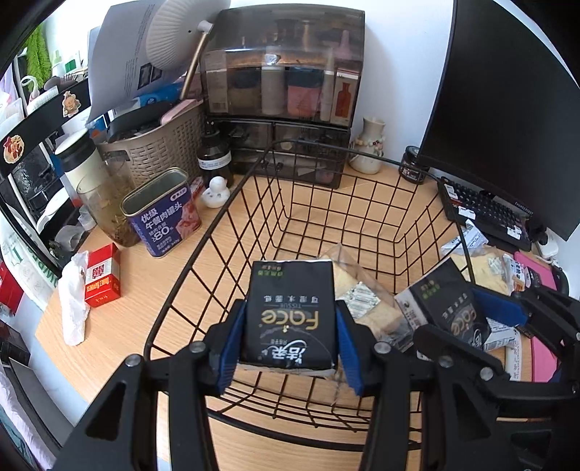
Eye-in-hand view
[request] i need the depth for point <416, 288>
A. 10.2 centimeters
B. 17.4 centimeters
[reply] A.
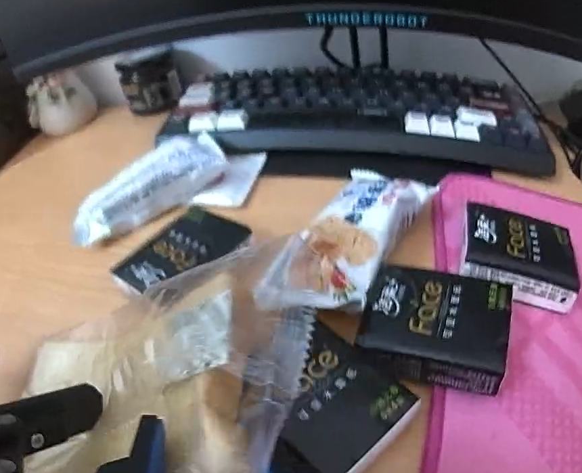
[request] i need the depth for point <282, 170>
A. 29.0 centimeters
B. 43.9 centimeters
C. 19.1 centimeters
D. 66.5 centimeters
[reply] A.
